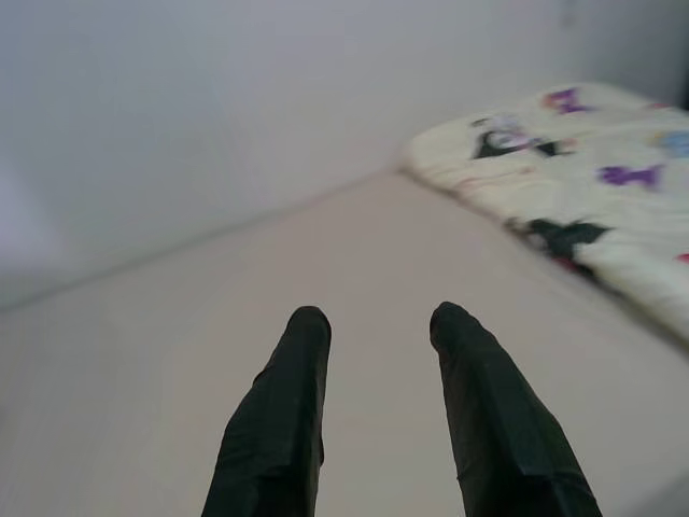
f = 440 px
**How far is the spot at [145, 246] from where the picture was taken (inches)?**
Maybe 38.8 inches.

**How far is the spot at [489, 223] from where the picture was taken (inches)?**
Maybe 33.7 inches.

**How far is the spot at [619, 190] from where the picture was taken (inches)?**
Maybe 31.4 inches.

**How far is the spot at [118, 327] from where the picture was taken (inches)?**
Maybe 32.6 inches.

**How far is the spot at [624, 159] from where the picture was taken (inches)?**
Maybe 34.4 inches.

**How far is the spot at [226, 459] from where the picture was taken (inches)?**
Maybe 2.5 inches.

